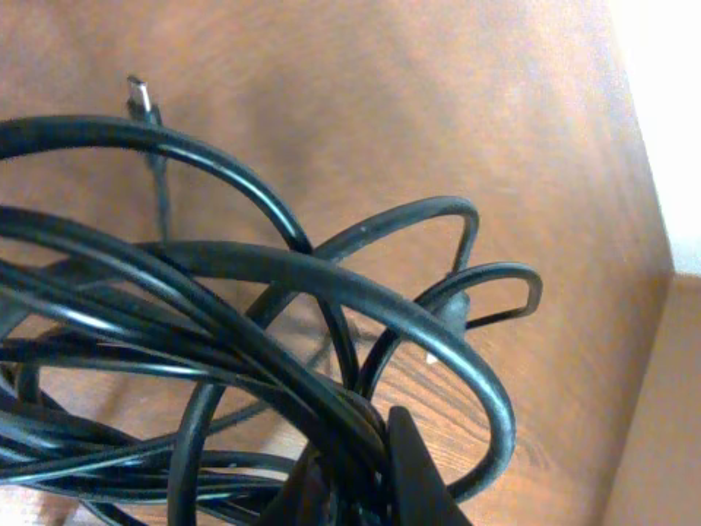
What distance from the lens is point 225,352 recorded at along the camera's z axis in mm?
84

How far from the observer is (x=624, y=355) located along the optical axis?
2.177 feet

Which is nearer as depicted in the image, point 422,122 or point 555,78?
point 422,122

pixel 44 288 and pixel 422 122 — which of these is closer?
pixel 44 288

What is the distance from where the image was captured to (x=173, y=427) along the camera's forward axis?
185 millimetres

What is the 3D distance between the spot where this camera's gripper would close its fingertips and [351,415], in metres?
0.014

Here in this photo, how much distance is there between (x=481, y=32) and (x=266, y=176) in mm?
179

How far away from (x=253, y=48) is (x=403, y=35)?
9.1 centimetres

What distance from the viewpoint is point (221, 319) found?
79 millimetres

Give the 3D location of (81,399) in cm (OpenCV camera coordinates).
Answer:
(-8.9, 4.5, 16.0)

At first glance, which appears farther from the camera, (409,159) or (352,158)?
(409,159)

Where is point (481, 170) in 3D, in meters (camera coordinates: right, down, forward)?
(0.087, -0.061, 0.310)

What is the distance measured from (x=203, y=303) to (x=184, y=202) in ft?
0.348

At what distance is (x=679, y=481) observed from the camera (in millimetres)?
718

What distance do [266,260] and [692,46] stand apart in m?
0.543

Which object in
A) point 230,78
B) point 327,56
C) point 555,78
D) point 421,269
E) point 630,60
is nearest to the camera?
point 230,78

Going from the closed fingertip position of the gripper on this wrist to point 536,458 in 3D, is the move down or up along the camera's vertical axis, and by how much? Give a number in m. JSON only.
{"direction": "down", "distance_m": 0.165}

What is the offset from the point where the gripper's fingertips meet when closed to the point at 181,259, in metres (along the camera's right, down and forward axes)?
(-0.032, -0.034, -0.016)

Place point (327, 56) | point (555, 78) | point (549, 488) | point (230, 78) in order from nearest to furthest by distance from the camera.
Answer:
1. point (230, 78)
2. point (327, 56)
3. point (555, 78)
4. point (549, 488)

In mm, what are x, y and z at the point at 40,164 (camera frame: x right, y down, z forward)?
(-90, -29, 142)

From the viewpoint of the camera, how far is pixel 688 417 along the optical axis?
0.746m

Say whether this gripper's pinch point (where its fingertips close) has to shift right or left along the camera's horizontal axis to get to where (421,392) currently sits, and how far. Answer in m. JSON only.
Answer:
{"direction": "right", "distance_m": 0.041}

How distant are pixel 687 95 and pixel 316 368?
516 mm

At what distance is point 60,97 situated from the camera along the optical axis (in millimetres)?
143

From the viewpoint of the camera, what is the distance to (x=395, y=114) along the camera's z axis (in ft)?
0.798

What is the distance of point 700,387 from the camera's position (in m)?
0.753

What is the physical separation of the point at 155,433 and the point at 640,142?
0.602 meters
